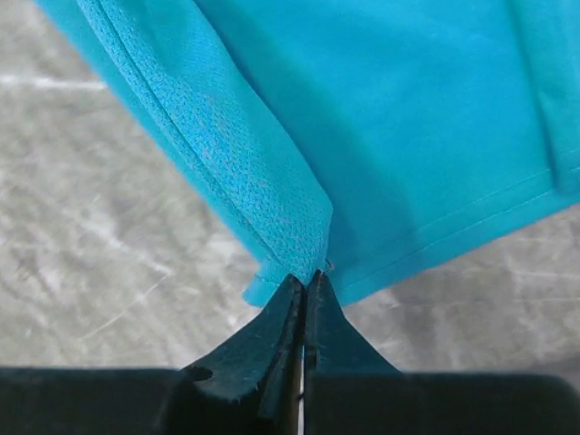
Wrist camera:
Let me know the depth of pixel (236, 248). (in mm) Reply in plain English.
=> Roughly 217 millimeters from the viewpoint.
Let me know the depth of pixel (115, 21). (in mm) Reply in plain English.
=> Roughly 133 millimeters from the viewpoint.
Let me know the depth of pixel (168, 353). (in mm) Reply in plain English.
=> Roughly 247 millimeters from the viewpoint.
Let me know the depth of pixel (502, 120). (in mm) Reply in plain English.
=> Roughly 178 millimeters from the viewpoint.
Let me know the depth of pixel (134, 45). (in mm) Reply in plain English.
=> Roughly 131 millimeters from the viewpoint.
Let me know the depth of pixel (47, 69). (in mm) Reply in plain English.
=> Roughly 195 millimeters from the viewpoint.
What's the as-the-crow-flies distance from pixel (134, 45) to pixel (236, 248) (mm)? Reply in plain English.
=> Approximately 106 millimeters.
